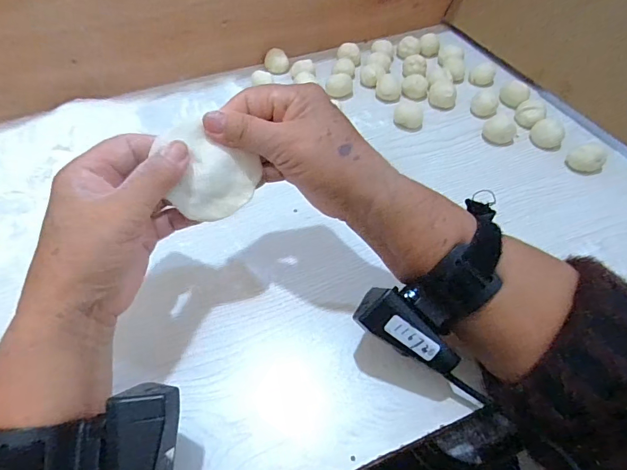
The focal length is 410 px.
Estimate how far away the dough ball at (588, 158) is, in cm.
41.6
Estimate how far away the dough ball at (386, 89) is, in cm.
48.2
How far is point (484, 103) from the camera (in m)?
0.455
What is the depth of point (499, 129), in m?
0.431
